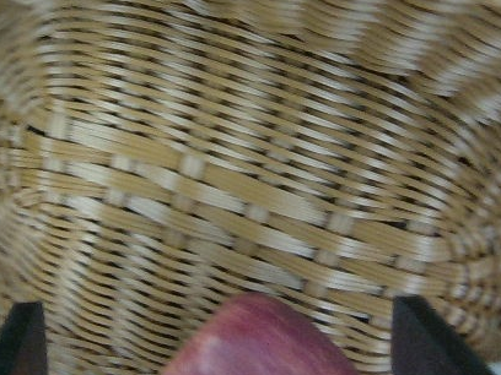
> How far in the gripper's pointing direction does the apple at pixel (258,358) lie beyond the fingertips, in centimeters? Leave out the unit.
4.0
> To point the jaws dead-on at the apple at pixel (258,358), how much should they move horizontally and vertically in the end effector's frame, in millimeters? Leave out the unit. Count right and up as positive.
(19, -37)
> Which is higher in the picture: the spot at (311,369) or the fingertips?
the fingertips
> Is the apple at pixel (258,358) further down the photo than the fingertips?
yes
